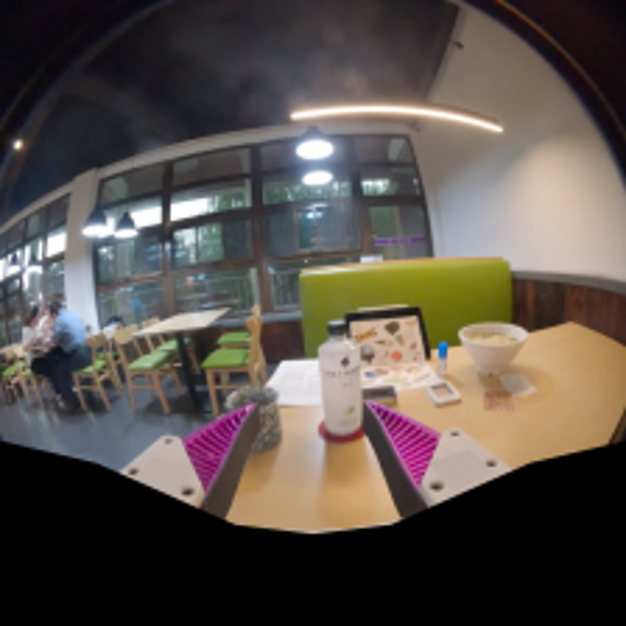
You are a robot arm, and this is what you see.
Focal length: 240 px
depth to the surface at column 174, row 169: 231 cm.
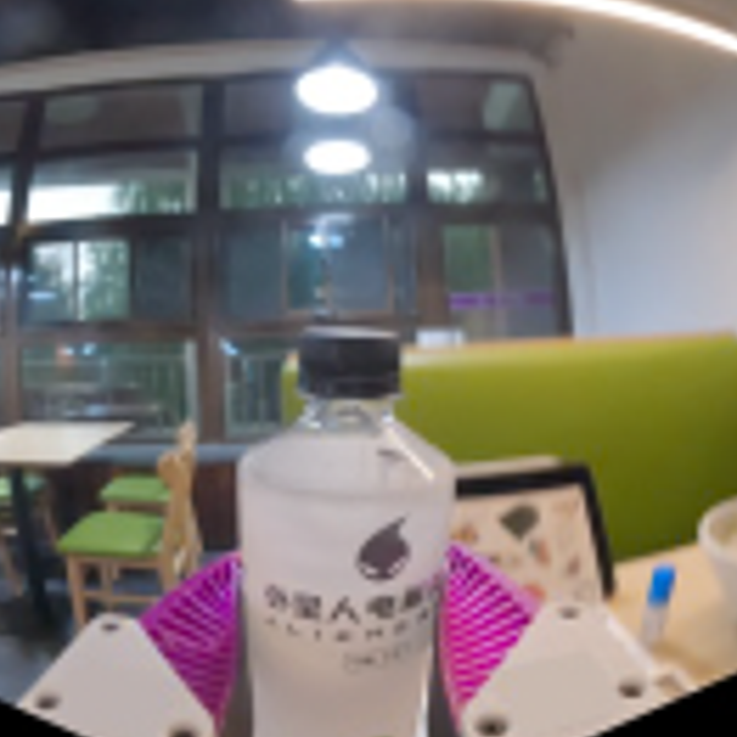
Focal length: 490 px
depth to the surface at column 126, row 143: 231 cm.
